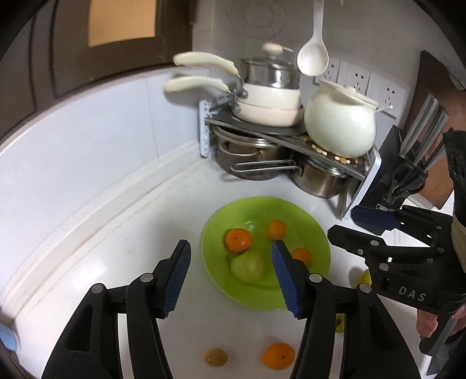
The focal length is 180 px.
Which is the more faraway one, the white jar or the pot rack? Format: JSON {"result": "pot rack"}
